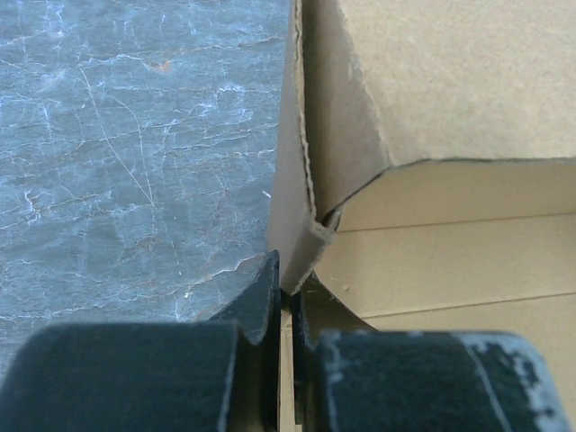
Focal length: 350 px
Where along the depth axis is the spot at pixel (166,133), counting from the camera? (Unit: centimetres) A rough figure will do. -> Estimated at 25cm.
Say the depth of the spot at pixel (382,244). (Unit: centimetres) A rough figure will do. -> The spot at pixel (382,244) sits about 25cm away.
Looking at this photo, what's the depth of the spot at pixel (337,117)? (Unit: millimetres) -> Depth: 86mm.
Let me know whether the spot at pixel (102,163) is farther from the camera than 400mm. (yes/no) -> no
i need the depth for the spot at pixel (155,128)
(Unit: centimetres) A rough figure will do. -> Around 25cm.
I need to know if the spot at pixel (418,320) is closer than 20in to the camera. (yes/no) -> yes
